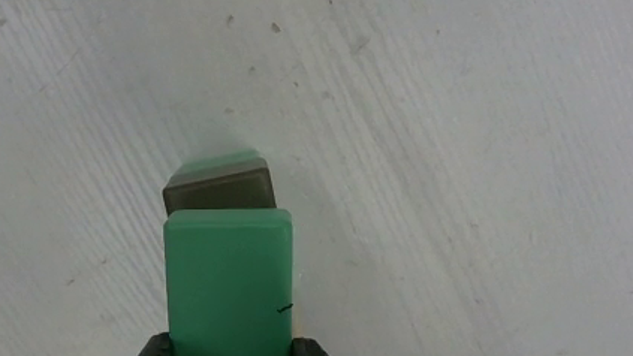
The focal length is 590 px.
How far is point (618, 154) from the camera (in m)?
0.21
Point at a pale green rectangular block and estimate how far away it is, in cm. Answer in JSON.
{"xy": [229, 323], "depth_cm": 13.9}
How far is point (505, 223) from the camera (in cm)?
21.5
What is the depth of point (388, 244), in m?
0.22
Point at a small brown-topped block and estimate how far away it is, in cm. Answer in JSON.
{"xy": [220, 186], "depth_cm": 15.3}
